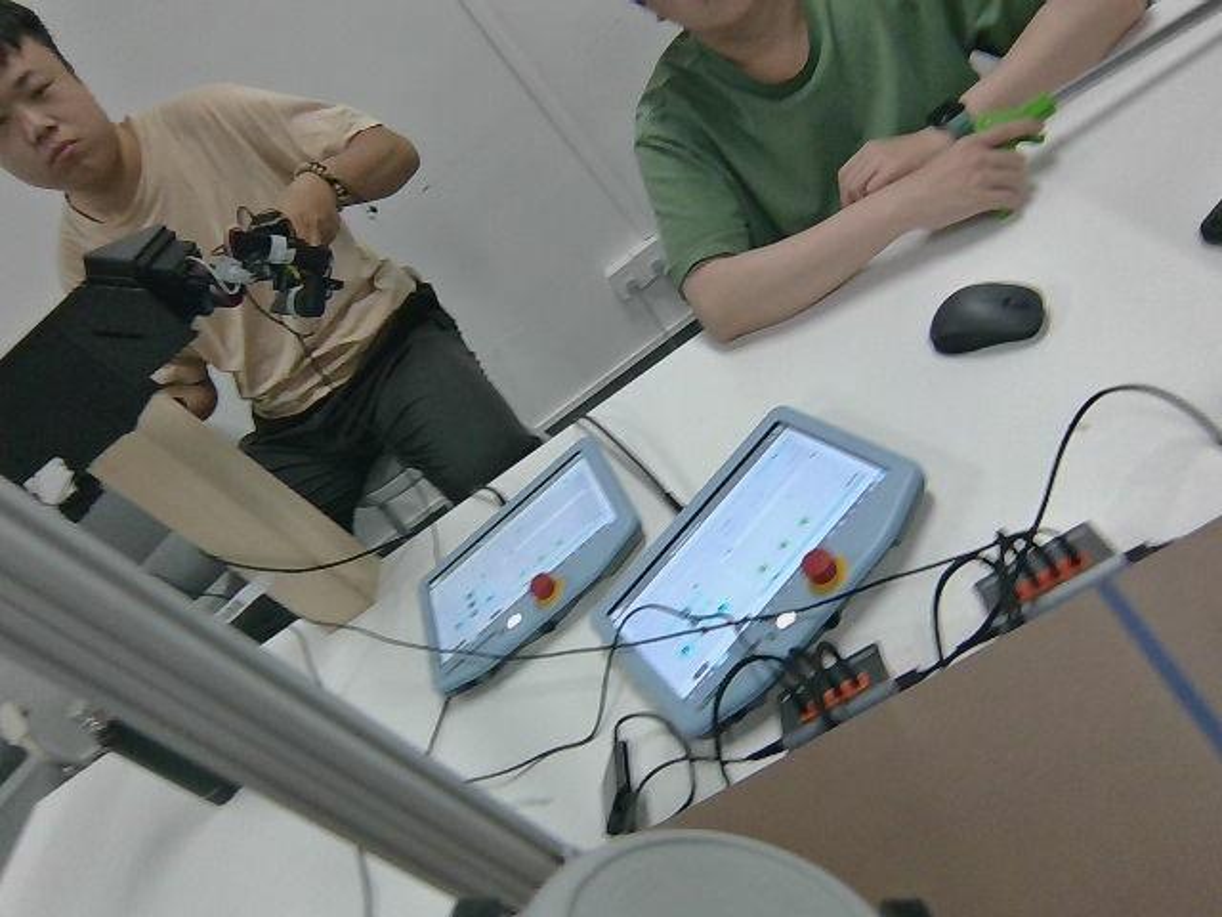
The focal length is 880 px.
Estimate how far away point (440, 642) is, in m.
1.027
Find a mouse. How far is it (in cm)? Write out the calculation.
Position in the image: (978, 316)
Edges: (978, 285), (992, 345)
Span in the image = √((992 − 978)² + (345 − 285)²) = 62 px
Actual span ≈ 6.0 cm
Depth = focal length × actual span / span in the image = 880 × 6.0 / 62 = 85.2 cm
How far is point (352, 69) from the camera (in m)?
2.030
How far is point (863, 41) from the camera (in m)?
1.044
